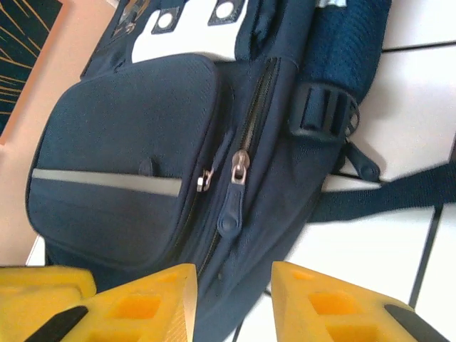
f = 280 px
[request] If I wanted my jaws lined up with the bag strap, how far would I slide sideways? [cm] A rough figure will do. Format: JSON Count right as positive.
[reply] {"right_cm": 11}
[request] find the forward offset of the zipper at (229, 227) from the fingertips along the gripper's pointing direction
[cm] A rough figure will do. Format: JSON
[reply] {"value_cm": 6}
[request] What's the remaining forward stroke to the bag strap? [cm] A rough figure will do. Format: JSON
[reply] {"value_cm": 7}
